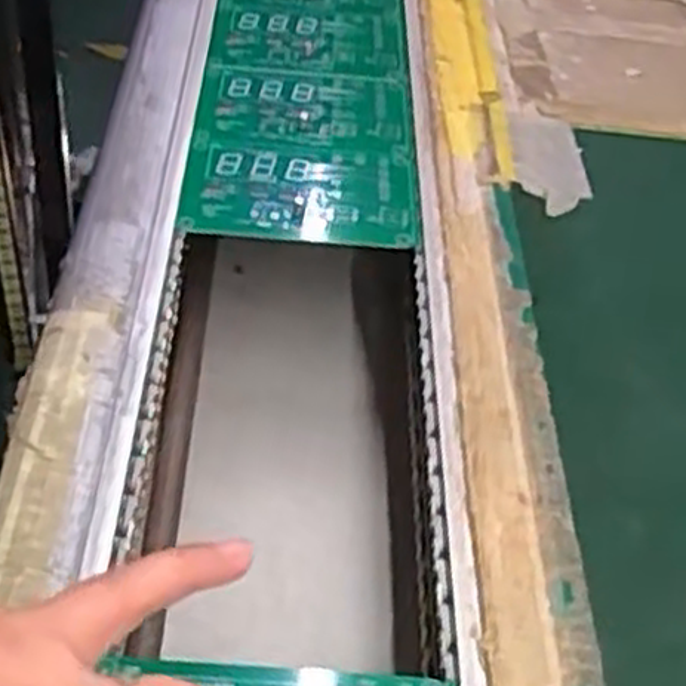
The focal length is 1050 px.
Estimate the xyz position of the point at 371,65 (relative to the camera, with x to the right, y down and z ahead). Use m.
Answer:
(0.018, -0.179, 0.665)

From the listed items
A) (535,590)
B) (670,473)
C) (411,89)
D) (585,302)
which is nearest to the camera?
(535,590)

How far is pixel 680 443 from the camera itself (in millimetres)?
452

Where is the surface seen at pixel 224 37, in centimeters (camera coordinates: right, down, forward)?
(-7.8, -20.1, 67.1)

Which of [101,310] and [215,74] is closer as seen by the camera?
[101,310]

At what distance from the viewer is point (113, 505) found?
1.326 ft

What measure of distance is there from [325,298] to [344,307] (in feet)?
0.045

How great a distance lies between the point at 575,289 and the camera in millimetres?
511

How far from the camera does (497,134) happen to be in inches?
23.43

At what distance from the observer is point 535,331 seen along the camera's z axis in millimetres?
481

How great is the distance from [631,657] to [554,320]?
0.520ft

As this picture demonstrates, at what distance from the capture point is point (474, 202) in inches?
21.60

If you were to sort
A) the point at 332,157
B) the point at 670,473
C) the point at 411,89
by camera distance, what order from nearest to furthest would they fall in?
the point at 670,473 < the point at 332,157 < the point at 411,89

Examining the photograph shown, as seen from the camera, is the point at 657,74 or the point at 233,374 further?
the point at 657,74

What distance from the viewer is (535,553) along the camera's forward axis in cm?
40.4

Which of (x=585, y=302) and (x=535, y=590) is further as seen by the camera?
(x=585, y=302)

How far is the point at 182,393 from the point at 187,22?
260 mm

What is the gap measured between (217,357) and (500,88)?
24.0 centimetres

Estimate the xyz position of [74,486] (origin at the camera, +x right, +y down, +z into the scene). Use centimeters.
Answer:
(-10.2, 5.4, 40.5)

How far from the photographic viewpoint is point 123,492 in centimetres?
41.1

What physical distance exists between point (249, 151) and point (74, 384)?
197mm

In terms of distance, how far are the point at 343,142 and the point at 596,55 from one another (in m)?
0.206

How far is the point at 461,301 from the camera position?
501 millimetres
